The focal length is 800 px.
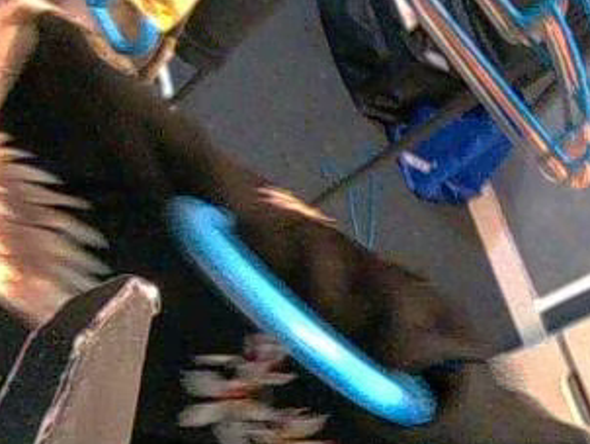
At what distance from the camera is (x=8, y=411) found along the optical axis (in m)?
0.078

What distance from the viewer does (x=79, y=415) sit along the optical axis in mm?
84

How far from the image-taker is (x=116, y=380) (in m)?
0.095

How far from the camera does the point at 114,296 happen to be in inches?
3.76

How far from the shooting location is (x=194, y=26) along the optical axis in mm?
580

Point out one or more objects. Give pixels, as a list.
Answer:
- blue hanger hook (280, 323)

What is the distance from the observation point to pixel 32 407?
7.9 centimetres

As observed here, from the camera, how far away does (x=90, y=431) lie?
0.087 m

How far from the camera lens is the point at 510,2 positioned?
0.650 m

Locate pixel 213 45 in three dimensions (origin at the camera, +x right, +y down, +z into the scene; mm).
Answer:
(-60, -132, 598)
